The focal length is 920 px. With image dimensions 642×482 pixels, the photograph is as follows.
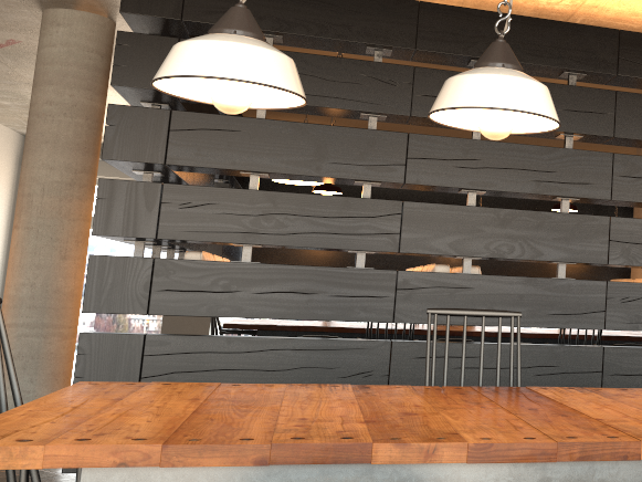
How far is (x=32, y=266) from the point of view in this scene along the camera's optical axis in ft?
25.7

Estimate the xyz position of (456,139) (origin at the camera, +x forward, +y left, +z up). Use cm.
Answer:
(529, -74, 57)

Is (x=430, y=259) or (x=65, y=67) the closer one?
(x=65, y=67)

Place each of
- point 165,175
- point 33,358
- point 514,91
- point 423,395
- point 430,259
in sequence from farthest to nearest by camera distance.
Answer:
point 430,259 → point 33,358 → point 165,175 → point 423,395 → point 514,91

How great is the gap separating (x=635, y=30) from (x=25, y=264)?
4788 mm

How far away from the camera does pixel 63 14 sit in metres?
7.91

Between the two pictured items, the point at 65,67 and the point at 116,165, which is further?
the point at 65,67

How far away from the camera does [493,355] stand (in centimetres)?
523

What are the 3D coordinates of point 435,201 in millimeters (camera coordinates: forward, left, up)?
(11077, -1317, 451)

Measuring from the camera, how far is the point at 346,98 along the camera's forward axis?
209 inches

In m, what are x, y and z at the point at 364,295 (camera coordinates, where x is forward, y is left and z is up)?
(5.25, -0.24, -0.30)

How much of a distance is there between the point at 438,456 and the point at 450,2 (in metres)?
5.02

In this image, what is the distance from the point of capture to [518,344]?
3.42m

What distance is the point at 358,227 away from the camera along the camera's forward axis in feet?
17.3

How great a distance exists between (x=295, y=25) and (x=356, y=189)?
19.1 feet

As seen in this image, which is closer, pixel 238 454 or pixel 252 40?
pixel 238 454

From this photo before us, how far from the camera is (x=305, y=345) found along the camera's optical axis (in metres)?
5.23

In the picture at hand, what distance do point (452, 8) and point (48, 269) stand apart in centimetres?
392

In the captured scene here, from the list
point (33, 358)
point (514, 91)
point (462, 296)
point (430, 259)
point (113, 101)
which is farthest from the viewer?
point (113, 101)

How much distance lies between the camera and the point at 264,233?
5.27 meters

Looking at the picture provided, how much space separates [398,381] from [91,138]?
380cm

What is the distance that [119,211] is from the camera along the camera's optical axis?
527 centimetres

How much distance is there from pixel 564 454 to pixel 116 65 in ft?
13.0
